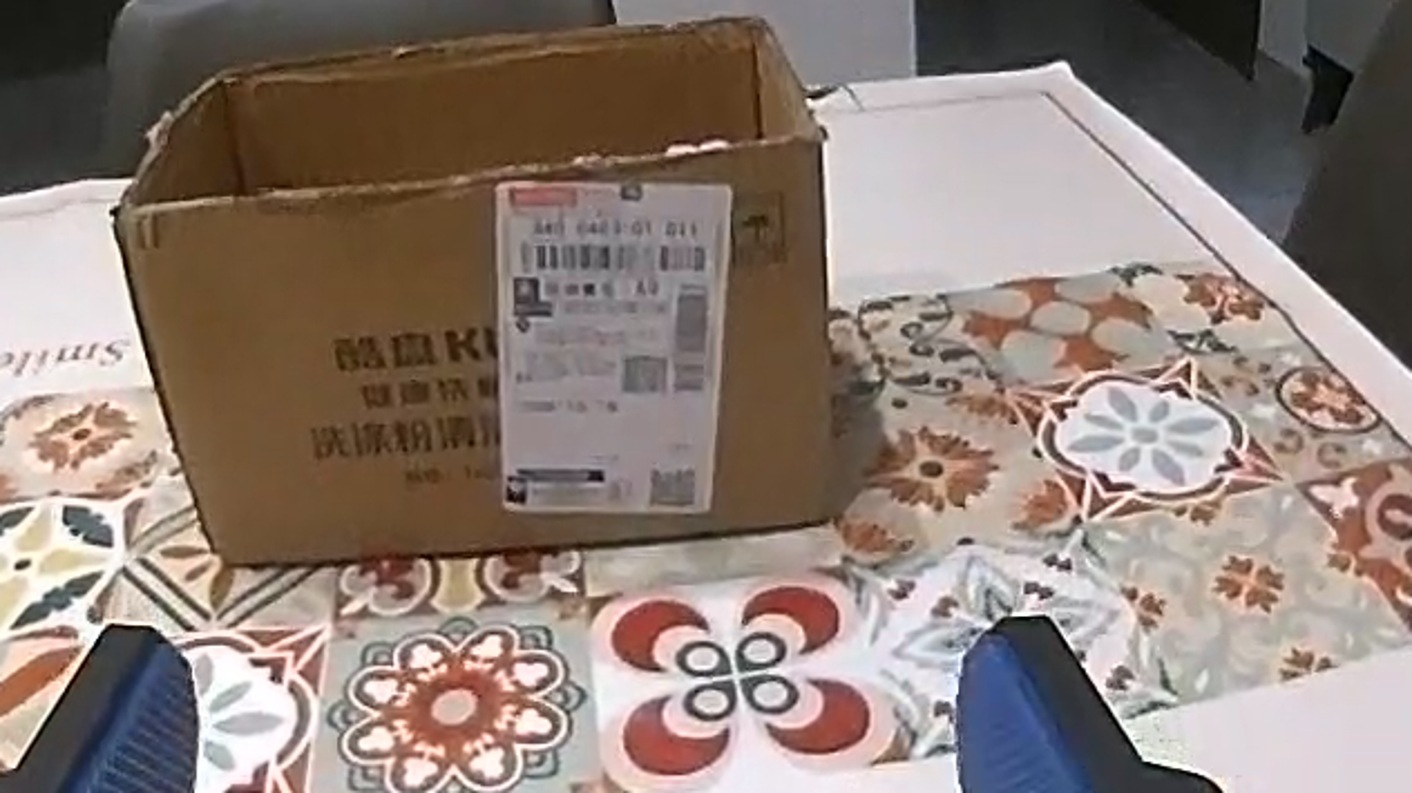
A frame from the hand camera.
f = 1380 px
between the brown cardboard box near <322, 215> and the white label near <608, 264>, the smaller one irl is the white label.
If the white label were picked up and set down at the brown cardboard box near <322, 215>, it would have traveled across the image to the left.
